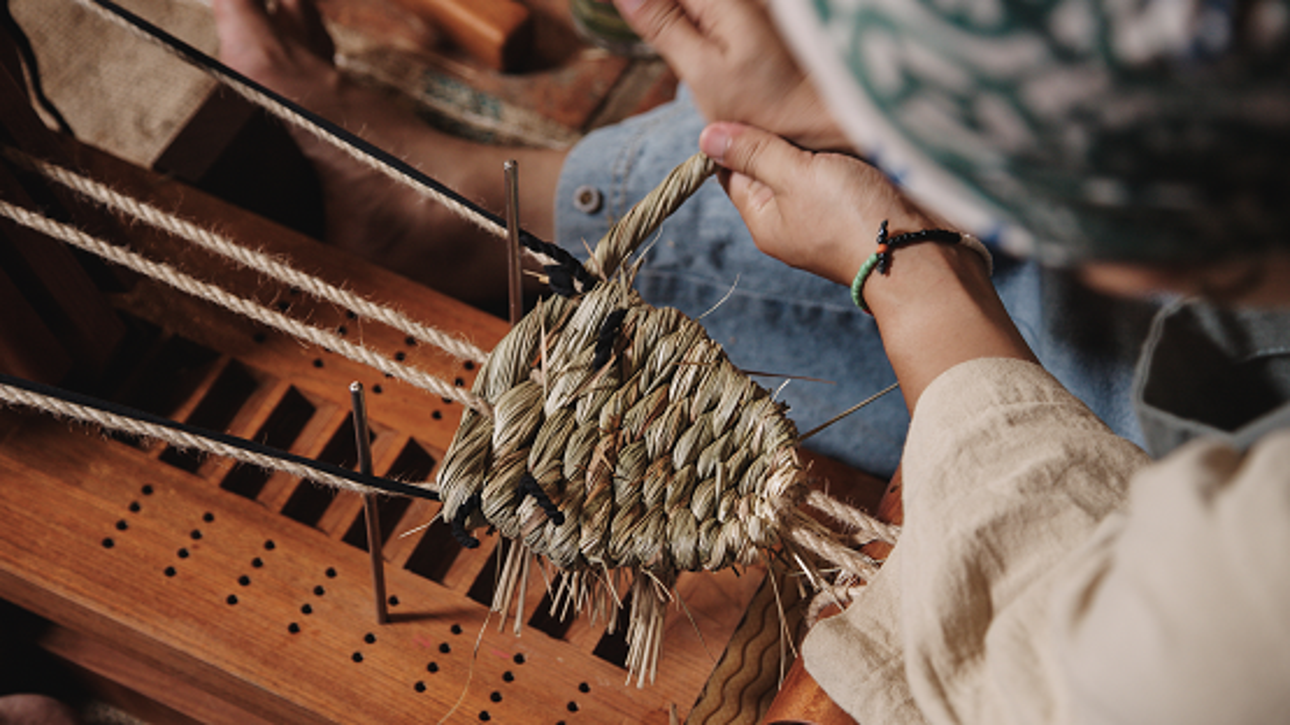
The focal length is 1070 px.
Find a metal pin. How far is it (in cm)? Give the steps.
Position in the image: (370, 503)
Opposite edges: (356, 382), (382, 623)
Span in the image = √((382 - 356)² + (623 - 382)²) = 242 px
Actual span ≈ 11.4 cm
Distance from the camera = focal length · actual span / span in the image = 1070 · 11.4 / 242 = 50.4 cm
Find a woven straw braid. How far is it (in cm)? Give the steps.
Position in the image: (624, 442)
Opposite edges: (466, 414), (796, 484)
Span in the image = √((796 - 466)² + (484 - 414)²) = 337 px
Actual span ≈ 15.2 cm
Distance from the camera = focal length · actual span / span in the image = 1070 · 15.2 / 337 = 48.3 cm
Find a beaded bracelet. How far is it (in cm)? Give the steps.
Position in the image: (905, 240)
Opposite edges: (851, 282), (979, 240)
Span in the image = √((979 - 851)² + (282 - 240)²) = 135 px
Actual span ≈ 6.3 cm
Distance from the camera = focal length · actual span / span in the image = 1070 · 6.3 / 135 = 49.9 cm
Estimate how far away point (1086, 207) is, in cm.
27.9
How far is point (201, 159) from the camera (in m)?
0.674
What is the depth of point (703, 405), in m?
0.494
